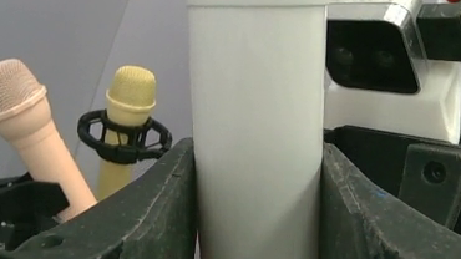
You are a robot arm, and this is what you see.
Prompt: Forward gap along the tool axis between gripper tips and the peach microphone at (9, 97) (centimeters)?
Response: 14.5

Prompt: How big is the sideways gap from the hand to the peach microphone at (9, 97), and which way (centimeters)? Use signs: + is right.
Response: -18.7

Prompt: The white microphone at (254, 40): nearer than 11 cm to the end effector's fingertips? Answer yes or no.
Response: yes

